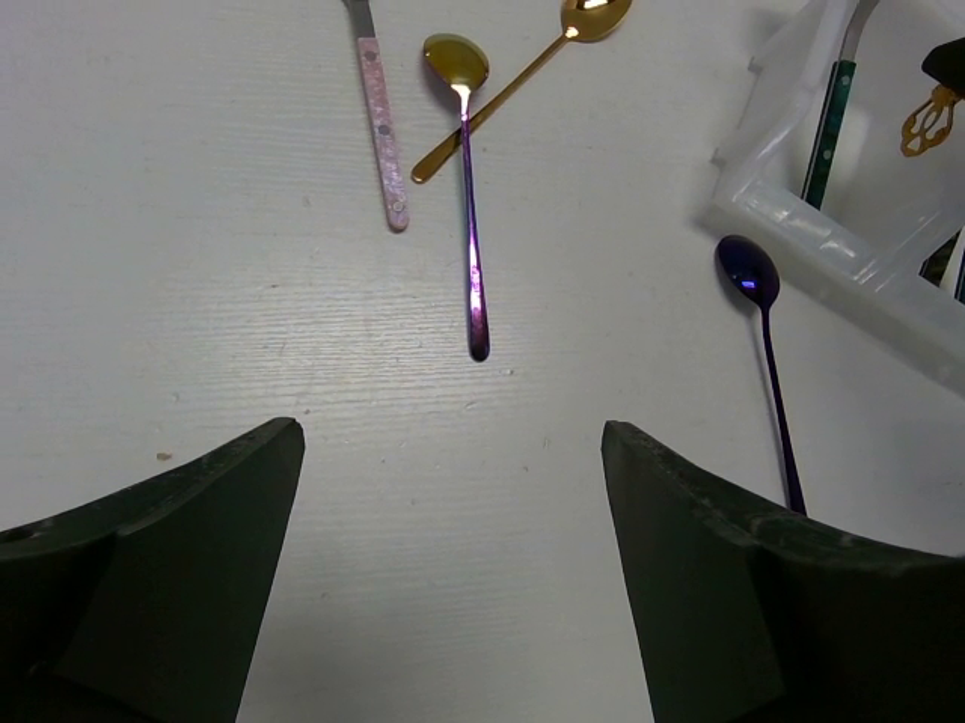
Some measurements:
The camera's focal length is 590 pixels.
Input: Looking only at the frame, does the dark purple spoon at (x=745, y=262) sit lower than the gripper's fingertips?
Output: No.
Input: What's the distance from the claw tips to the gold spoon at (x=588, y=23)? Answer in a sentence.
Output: The gold spoon at (x=588, y=23) sits 35.0 cm from the gripper's fingertips.
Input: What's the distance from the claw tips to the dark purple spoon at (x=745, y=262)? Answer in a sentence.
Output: The dark purple spoon at (x=745, y=262) sits 30.9 cm from the gripper's fingertips.
